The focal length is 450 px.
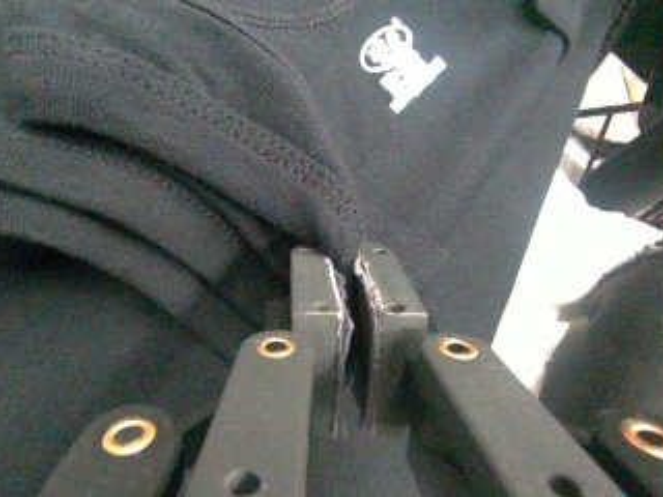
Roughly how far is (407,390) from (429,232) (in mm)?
79

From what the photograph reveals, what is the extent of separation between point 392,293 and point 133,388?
2.57 inches

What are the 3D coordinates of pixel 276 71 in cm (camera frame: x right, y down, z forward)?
(-1.1, -3.6, 9.1)

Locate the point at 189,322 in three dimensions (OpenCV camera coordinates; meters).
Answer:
(-0.034, 0.017, 0.104)

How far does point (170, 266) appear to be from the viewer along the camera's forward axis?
89mm

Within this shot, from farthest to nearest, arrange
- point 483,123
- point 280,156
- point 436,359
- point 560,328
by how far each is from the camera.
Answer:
1. point 560,328
2. point 483,123
3. point 280,156
4. point 436,359

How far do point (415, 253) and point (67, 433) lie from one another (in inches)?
3.99

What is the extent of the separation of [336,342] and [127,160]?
5.0cm

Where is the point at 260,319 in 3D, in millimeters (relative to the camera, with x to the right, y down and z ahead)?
(-16, 16, 99)

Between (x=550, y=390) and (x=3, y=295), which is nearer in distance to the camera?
(x=3, y=295)

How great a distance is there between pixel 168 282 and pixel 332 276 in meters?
0.035

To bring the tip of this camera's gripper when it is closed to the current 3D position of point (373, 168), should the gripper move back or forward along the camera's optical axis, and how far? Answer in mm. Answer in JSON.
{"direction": "forward", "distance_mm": 27}

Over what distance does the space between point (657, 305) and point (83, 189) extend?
229 millimetres

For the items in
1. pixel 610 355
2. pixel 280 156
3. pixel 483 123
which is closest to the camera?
pixel 280 156

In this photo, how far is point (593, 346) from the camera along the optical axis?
20.7 centimetres

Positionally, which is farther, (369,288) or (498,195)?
(498,195)

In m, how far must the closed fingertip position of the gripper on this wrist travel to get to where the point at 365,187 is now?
0.035

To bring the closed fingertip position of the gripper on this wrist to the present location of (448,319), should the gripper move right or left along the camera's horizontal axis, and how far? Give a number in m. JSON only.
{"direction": "right", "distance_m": 0.034}

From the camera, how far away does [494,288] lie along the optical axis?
0.159 m

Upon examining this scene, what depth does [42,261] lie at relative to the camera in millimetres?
101

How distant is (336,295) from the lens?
82mm

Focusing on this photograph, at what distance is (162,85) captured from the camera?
7.7cm

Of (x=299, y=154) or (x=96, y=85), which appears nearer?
(x=96, y=85)

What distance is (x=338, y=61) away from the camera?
0.471ft

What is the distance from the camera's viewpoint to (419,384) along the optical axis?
0.231 ft

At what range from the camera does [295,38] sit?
0.135 metres

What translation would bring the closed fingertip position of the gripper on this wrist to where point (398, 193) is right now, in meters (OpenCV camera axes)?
(0.020, -0.025, 0.030)
